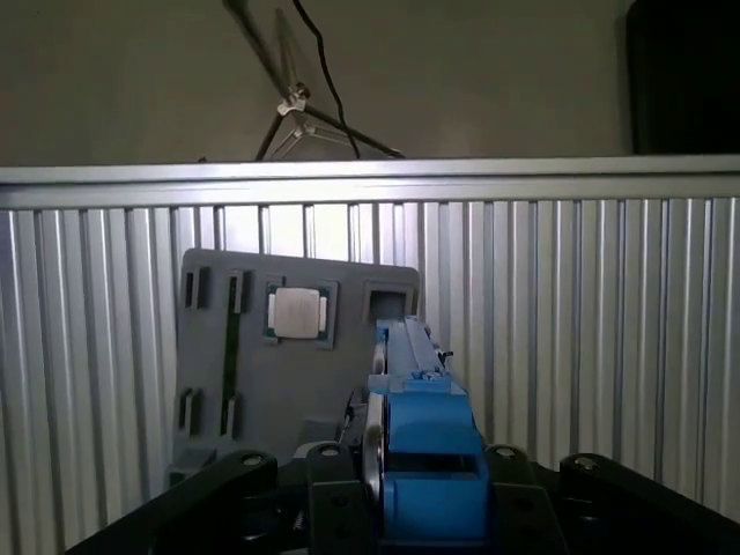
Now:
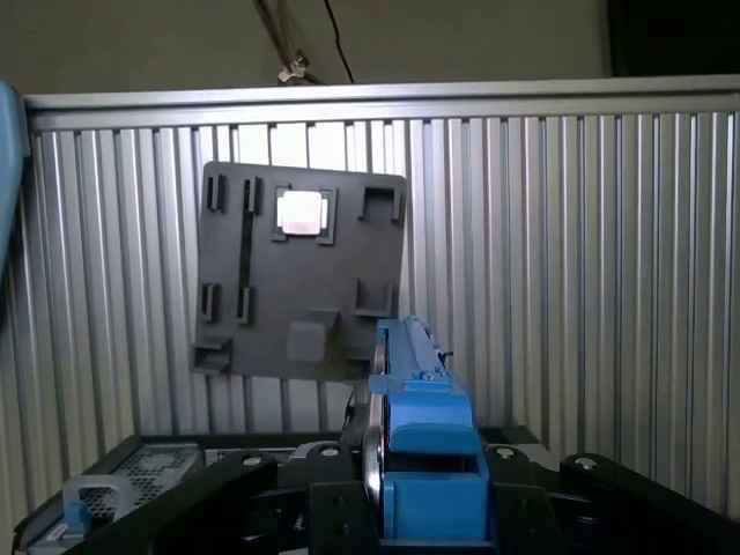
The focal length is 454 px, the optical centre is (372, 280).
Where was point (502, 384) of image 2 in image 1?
hidden
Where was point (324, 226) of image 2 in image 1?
[322, 328]
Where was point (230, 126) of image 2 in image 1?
[215, 207]
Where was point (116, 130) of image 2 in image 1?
[82, 209]
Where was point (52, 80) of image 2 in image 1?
[40, 102]
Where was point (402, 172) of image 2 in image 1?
[414, 263]
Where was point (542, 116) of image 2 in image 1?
[577, 197]
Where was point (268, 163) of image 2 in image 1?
[259, 251]
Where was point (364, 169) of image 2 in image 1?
[370, 259]
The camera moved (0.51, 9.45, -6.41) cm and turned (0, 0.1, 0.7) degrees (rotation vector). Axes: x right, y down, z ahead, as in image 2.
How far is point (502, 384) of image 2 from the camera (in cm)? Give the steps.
In image 1: hidden, so can't triangulate
Estimated depth ≈ 48.1 cm
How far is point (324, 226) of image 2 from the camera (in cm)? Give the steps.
In image 1: (322, 328)
Lens distortion: small
With the camera's turn undone = (322, 328) rotated by (0, -0.1, -0.7) degrees = (322, 329)
Shift in y = 329 - 226 = 103 px
Pixels from centre = 329 - 280 = 49 px
Depth = (focal length * move down - pixels from centre * move ahead) / shift = (454 * 9.45 - 49 * (-6.41)) / 103 = (4290.3 - (-314.09)) / 103 = 4604.39 / 103 = 44.7 cm
